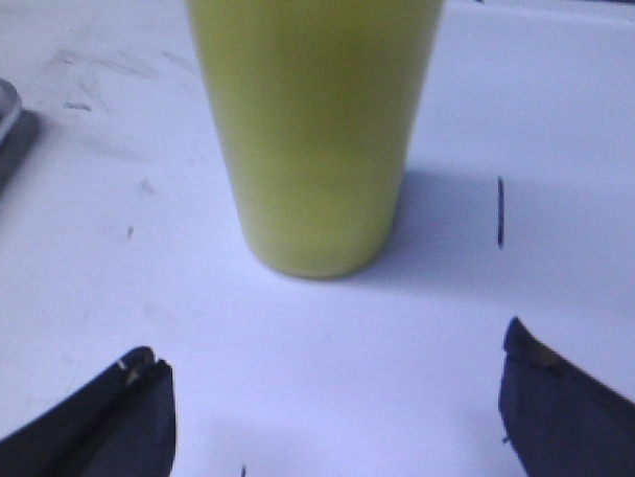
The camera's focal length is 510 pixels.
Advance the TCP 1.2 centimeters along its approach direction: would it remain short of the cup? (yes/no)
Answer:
yes
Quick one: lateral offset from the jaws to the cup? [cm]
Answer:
left 0.5 centimeters
